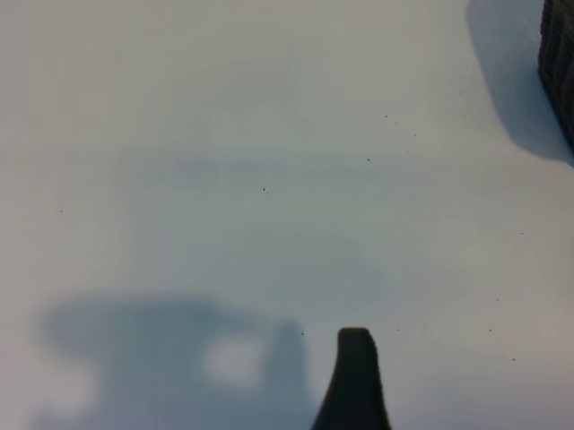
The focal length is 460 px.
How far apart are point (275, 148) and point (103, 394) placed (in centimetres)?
20.2

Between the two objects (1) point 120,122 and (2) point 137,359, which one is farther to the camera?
(1) point 120,122

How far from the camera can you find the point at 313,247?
1.045 feet

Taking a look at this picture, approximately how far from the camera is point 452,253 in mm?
319

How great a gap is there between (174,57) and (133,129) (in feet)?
0.269

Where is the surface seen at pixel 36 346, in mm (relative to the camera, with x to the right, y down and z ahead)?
(-155, 86, 282)

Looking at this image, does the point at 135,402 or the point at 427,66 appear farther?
the point at 427,66

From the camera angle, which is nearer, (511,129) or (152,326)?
(152,326)

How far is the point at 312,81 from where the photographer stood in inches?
15.51

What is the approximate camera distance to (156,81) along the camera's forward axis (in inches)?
15.29

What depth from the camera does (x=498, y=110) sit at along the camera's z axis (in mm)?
382

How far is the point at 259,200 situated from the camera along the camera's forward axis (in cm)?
33.5

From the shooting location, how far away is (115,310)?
29.4 centimetres

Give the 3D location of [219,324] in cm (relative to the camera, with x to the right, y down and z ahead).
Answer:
(-4.6, 7.6, 29.1)

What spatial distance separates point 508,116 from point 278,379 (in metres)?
0.274

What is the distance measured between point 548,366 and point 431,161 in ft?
0.517

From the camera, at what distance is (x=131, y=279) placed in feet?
0.998

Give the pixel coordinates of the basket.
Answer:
[558, 54]
